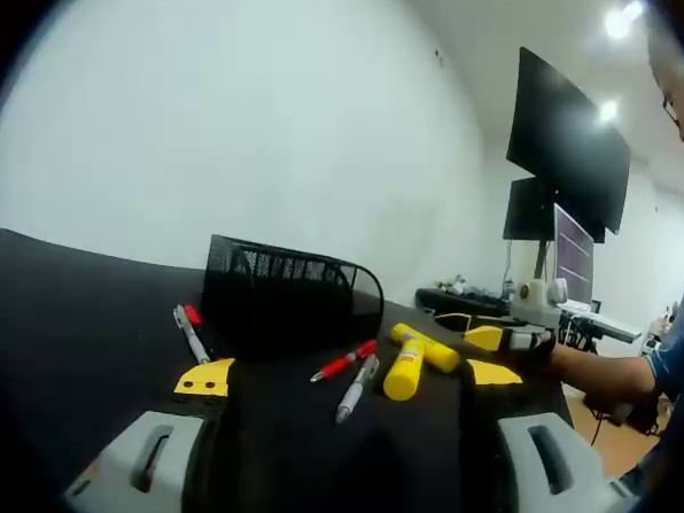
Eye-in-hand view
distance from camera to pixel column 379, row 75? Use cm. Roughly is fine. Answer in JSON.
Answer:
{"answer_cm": 78}
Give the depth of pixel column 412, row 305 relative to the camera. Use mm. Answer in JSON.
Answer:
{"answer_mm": 1276}
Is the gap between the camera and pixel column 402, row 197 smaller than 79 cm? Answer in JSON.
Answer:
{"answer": false}
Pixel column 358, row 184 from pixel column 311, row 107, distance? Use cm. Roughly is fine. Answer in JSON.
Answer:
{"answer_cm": 31}
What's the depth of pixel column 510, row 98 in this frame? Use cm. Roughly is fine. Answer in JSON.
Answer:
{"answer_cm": 138}
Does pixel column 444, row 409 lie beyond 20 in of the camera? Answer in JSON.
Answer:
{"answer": false}
